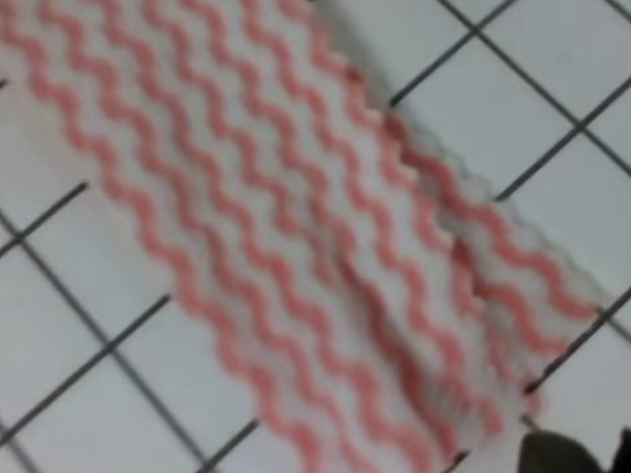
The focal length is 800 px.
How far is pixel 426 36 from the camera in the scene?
0.280 metres

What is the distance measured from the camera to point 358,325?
248 mm

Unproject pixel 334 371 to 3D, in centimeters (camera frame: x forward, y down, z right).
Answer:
(24.3, 4.1, 0.6)

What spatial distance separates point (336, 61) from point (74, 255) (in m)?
0.108

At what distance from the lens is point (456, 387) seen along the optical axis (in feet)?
0.797

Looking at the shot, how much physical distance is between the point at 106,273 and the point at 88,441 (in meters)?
0.052

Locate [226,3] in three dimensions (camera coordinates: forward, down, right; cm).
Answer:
(28.2, -8.0, -3.1)

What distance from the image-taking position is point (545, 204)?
0.262 m

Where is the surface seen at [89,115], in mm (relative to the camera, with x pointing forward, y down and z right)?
(266, -40, -75)

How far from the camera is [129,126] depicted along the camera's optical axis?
0.869 feet

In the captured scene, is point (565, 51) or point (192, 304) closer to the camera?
point (192, 304)

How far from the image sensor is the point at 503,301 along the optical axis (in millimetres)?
252

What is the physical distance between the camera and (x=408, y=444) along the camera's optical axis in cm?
23.7

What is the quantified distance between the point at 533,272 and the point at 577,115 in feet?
0.183

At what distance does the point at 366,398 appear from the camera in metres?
0.241

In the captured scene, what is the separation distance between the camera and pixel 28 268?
0.824ft

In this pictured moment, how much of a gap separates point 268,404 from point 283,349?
0.057 ft

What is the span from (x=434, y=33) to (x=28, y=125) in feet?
0.457

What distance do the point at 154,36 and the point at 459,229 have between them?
0.121 meters

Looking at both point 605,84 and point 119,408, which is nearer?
point 119,408

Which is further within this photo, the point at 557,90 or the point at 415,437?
the point at 557,90
